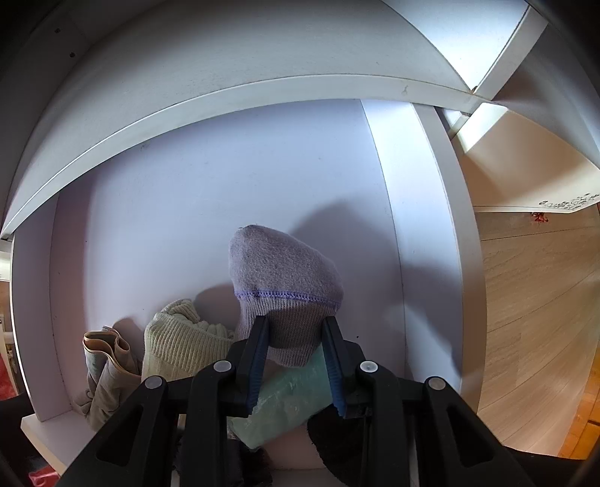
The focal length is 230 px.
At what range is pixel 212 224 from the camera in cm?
19.3

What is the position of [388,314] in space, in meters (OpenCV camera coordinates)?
(0.081, 0.047, 0.174)

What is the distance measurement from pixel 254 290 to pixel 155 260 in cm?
13.4

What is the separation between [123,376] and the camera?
5.94 inches

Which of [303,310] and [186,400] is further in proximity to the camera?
[303,310]

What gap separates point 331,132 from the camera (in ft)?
0.642

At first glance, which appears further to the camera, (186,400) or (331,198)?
(331,198)

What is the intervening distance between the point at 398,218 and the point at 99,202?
331 millimetres

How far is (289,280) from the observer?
12.1cm

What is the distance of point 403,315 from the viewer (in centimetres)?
17.4

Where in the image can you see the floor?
[540, 299]

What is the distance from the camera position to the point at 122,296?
192 mm

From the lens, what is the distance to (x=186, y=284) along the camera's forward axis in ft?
0.620

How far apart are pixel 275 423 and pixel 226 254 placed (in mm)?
145

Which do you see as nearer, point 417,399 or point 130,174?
point 417,399

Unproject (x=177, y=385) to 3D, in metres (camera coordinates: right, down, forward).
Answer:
(-0.044, 0.049, 0.071)

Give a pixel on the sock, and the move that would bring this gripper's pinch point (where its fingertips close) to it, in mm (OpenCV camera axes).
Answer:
(284, 288), offset (-4, -21, -10)

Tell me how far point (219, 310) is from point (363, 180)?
6.64 inches

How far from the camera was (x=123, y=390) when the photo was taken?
160 millimetres
